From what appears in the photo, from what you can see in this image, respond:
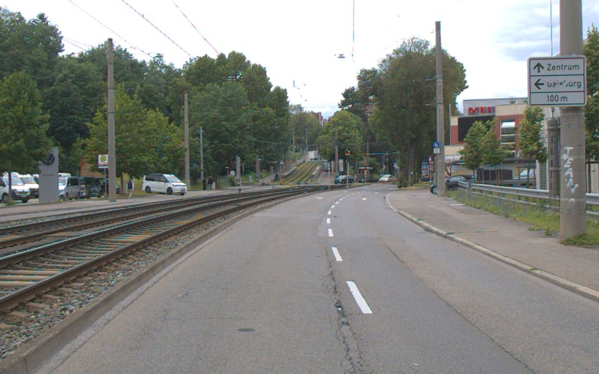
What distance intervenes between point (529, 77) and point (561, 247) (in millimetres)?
3422

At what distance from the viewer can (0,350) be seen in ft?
22.0

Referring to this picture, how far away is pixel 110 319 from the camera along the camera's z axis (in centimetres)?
848

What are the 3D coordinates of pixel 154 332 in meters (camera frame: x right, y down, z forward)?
(-1.44, 1.39, 8.01)

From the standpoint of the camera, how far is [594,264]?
13652 mm

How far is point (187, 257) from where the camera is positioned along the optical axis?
1498 centimetres

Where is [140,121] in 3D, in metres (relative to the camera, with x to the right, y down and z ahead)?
(-14.56, -5.73, 73.29)

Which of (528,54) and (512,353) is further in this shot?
(528,54)

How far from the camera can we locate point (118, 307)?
925cm

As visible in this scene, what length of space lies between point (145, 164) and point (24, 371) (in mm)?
67183

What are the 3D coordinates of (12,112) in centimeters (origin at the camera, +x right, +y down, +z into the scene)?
(-1750, -431, 4877)

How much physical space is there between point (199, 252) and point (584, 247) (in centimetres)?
775

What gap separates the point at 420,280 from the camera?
12.5 m

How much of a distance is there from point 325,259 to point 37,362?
971 centimetres

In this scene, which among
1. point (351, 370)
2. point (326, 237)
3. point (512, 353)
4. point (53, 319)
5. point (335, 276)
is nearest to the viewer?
point (351, 370)

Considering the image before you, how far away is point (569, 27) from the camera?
17250 mm

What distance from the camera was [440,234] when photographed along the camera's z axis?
74.2ft

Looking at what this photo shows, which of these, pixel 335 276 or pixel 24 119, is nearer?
pixel 335 276

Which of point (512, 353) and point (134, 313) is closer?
point (512, 353)

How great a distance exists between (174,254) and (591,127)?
16.8m

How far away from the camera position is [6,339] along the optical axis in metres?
7.46

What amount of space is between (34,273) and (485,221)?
16.2 metres

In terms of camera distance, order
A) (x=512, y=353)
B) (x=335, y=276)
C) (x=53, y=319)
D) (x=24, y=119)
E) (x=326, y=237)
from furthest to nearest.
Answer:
(x=24, y=119), (x=326, y=237), (x=335, y=276), (x=53, y=319), (x=512, y=353)
